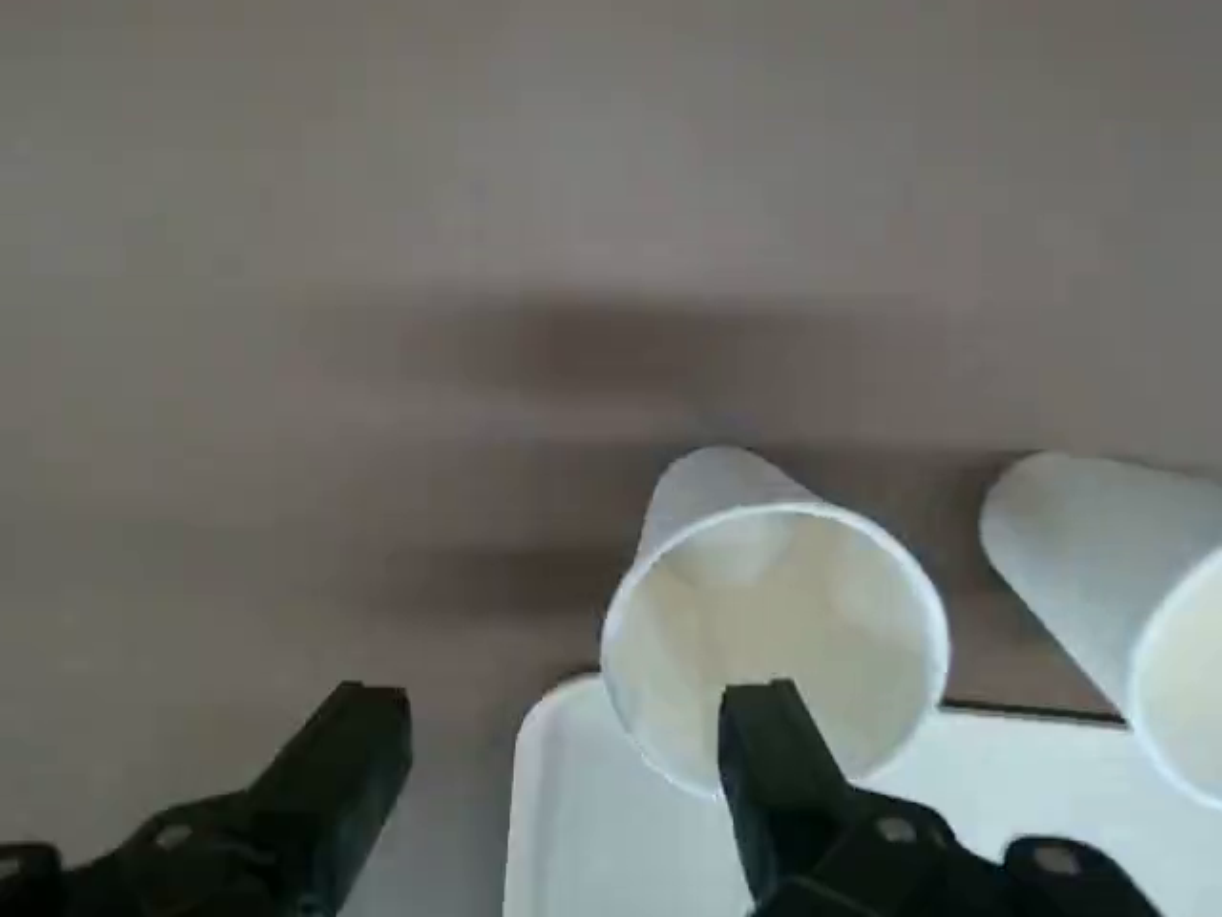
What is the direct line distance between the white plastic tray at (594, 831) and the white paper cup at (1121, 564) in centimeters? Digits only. 21
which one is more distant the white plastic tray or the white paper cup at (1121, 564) white plastic tray
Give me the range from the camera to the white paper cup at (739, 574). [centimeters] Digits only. 26
